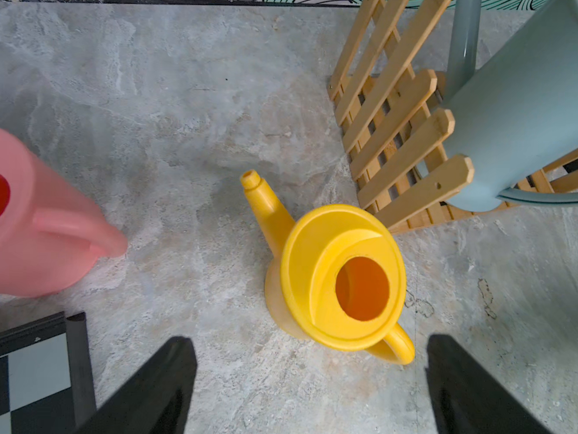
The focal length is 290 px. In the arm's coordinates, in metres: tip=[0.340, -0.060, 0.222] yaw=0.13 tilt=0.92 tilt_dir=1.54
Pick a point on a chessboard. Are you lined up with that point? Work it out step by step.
Chessboard: pixel (9, 386)
Spot straight below the gripper: (266, 334)
Error right in the picture ~ -0.181 m
Error up in the picture ~ -0.029 m
Picture right, in the arm's axes = (cos(yaw), sin(yaw)) = (cos(0.13), sin(0.13)) = (0.992, 0.130)
Picture up, in the arm's axes = (-sin(yaw), cos(yaw)) = (-0.130, 0.992)
Move = error right * picture right + error up * picture up = -0.181 * (0.992, 0.130) + (-0.029) * (-0.130, 0.992) = (-0.176, -0.052) m
Target = tip + move = (0.340, -0.060) + (-0.176, -0.052) = (0.164, -0.112) m
Distance to move = sqrt((-0.176)**2 + (-0.052)**2) = 0.184 m
Lined up (within 0.02 m)? 0.184 >= 0.02, so no
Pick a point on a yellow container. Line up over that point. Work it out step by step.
Yellow container: pixel (336, 268)
Spot straight below the gripper: (266, 334)
Error right in the picture ~ 0.031 m
Error up in the picture ~ 0.036 m
Picture right, in the arm's axes = (cos(yaw), sin(yaw)) = (cos(0.13), sin(0.13)) = (0.992, 0.130)
Picture up, in the arm's axes = (-sin(yaw), cos(yaw)) = (-0.130, 0.992)
Move = error right * picture right + error up * picture up = 0.031 * (0.992, 0.130) + 0.036 * (-0.130, 0.992) = (0.026, 0.040) m
Target = tip + move = (0.340, -0.060) + (0.026, 0.040) = (0.366, -0.020) m
Distance to move = sqrt(0.026**2 + 0.040**2) = 0.048 m
Lined up already (within 0.02 m)? 0.048 >= 0.02, so no
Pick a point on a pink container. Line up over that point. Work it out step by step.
Pink container: pixel (0, 230)
Spot straight below the gripper: (266, 334)
Error right in the picture ~ -0.165 m
Error up in the picture ~ 0.055 m
Picture right, in the arm's axes = (cos(yaw), sin(yaw)) = (cos(0.13), sin(0.13)) = (0.992, 0.130)
Picture up, in the arm's axes = (-sin(yaw), cos(yaw)) = (-0.130, 0.992)
Move = error right * picture right + error up * picture up = -0.165 * (0.992, 0.130) + 0.055 * (-0.130, 0.992) = (-0.171, 0.033) m
Target = tip + move = (0.340, -0.060) + (-0.171, 0.033) = (0.169, -0.027) m
Distance to move = sqrt((-0.171)**2 + 0.033**2) = 0.174 m
Lined up already (within 0.02 m)? 0.174 >= 0.02, so no
